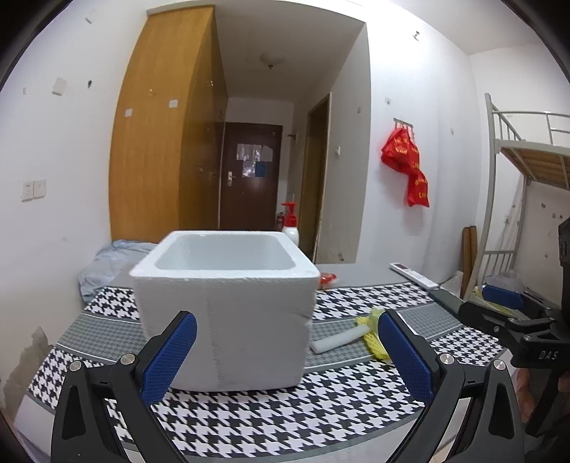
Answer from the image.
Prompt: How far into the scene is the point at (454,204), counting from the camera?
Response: about 165 centimetres

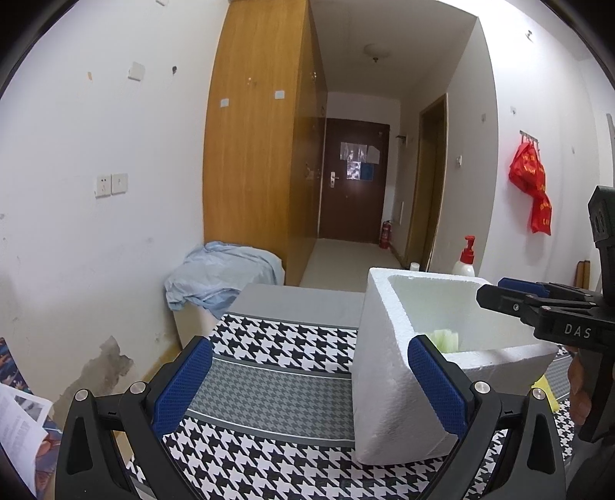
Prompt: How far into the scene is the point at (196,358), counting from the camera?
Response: about 9 centimetres

